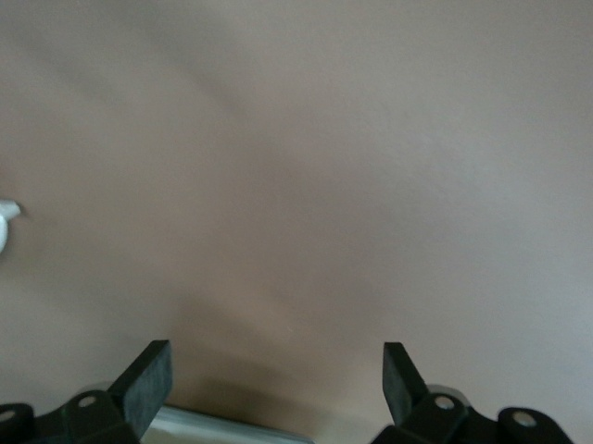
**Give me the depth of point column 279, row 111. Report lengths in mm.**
Its depth is about 321 mm.

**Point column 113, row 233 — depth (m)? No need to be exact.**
Roughly 0.38 m from the viewpoint.

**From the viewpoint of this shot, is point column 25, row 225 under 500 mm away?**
Yes.

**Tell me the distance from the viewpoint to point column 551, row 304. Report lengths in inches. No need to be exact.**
Approximately 17 in.

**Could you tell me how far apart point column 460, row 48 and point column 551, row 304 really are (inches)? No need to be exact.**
Roughly 13 in in a straight line.

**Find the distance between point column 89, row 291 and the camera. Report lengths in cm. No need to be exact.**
Point column 89, row 291 sits about 42 cm away.

